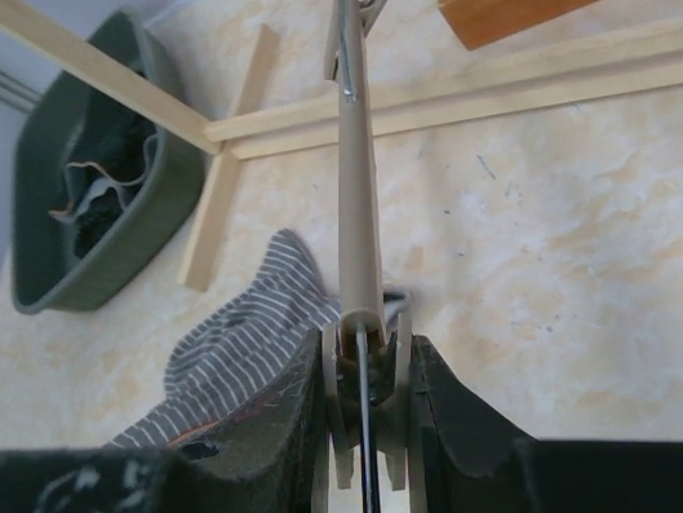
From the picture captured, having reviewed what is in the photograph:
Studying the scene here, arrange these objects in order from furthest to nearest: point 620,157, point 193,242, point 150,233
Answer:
point 150,233 → point 193,242 → point 620,157

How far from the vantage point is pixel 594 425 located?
0.880 feet

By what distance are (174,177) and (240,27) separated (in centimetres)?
21.6

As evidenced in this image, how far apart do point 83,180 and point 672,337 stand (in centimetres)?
60.3

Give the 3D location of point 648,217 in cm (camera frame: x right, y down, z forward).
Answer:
(16.5, -2.1, 28.5)

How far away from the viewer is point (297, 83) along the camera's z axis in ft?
1.743

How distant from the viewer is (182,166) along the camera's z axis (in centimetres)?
53.4

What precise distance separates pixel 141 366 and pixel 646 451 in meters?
0.546

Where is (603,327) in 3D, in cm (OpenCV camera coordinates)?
(13.8, 3.7, 28.2)

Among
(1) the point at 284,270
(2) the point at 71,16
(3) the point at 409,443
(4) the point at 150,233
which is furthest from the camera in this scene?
(2) the point at 71,16

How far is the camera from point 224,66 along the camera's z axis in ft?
2.062

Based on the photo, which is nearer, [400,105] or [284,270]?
[400,105]

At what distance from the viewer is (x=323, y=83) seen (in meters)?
0.506

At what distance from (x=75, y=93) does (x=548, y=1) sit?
62.6cm

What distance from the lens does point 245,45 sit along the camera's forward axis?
61.4 cm

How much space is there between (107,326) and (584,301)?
48.0 centimetres

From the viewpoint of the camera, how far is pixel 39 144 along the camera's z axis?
0.772 metres

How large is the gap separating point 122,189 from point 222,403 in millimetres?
268

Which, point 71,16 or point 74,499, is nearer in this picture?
point 74,499

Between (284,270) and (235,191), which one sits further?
(235,191)

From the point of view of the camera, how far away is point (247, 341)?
1.417ft

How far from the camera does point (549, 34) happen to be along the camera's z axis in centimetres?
36.8

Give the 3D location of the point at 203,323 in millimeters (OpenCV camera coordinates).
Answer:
(-112, 55, 468)
